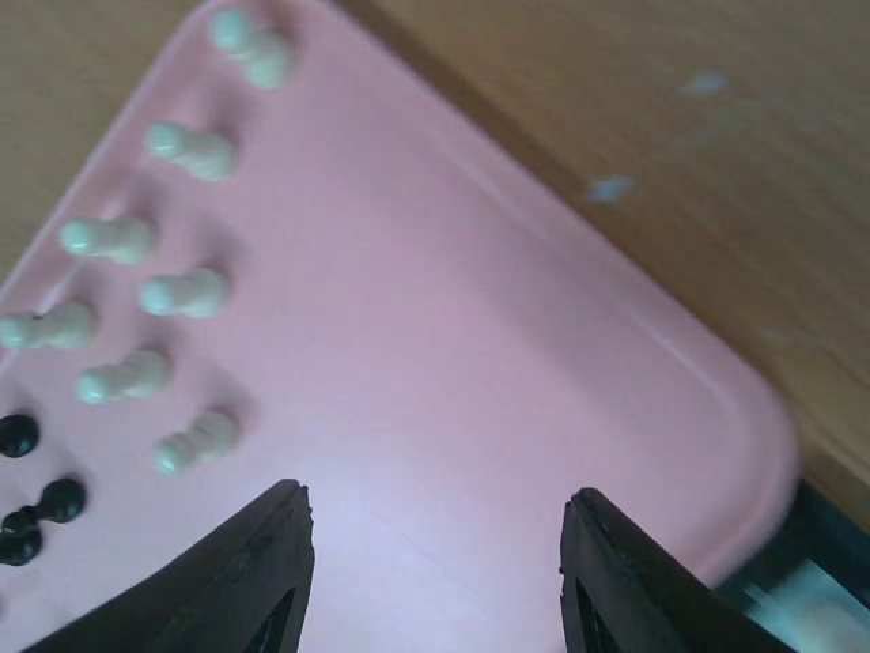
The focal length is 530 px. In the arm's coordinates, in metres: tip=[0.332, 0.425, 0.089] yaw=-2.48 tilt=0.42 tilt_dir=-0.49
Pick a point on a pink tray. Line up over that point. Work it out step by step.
Pink tray: at (432, 350)
Where the gripper would land: (484, 421)
Gap right in the image ≈ -0.016 m
Gap up in the image ≈ 0.022 m
Image right, in the arm's axes = (cos(yaw), sin(yaw)) = (cos(-2.48), sin(-2.48)) = (-0.789, -0.614)
Image up, in the arm's axes = (-sin(yaw), cos(yaw)) = (0.614, -0.789)
Move = gap right * image right + gap up * image up = -0.016 * (-0.789, -0.614) + 0.022 * (0.614, -0.789) = (0.026, -0.008) m
Target = tip + move = (0.332, 0.425) + (0.026, -0.008) = (0.358, 0.417) m
Distance to move = sqrt(0.026^2 + (-0.008)^2) = 0.027 m
Lined up to begin with (within 0.02 m)? 0.027 >= 0.02, so no
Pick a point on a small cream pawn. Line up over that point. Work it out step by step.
Small cream pawn: at (210, 438)
Where the gripper would land: (484, 421)
Gap right in the image ≈ -0.086 m
Gap up in the image ≈ -0.008 m
Image right, in the arm's axes = (cos(yaw), sin(yaw)) = (cos(-2.48), sin(-2.48)) = (-0.789, -0.614)
Image up, in the arm's axes = (-sin(yaw), cos(yaw)) = (0.614, -0.789)
Move = gap right * image right + gap up * image up = -0.086 * (-0.789, -0.614) + (-0.008) * (0.614, -0.789) = (0.063, 0.059) m
Target = tip + move = (0.332, 0.425) + (0.063, 0.059) = (0.395, 0.484) m
Distance to move = sqrt(0.063^2 + 0.059^2) = 0.086 m
Lined up to begin with (within 0.02 m)? 0.086 >= 0.02, so no
